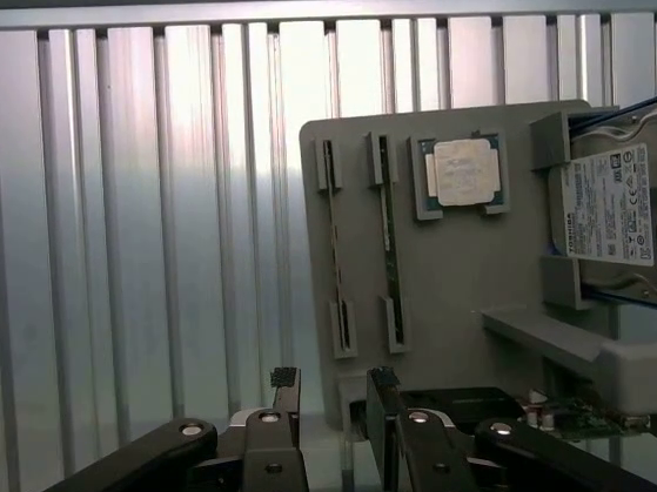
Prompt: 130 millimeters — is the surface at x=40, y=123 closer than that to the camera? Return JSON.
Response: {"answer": false}

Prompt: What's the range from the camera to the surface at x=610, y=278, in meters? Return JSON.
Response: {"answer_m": 0.269}

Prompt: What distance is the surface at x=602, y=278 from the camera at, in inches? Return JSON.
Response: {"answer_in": 10.9}

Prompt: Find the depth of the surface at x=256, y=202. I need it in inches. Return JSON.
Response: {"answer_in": 12.7}

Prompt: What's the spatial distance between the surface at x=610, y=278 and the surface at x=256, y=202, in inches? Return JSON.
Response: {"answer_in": 8.8}

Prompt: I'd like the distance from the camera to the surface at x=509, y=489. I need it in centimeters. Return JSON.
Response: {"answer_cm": 9.9}

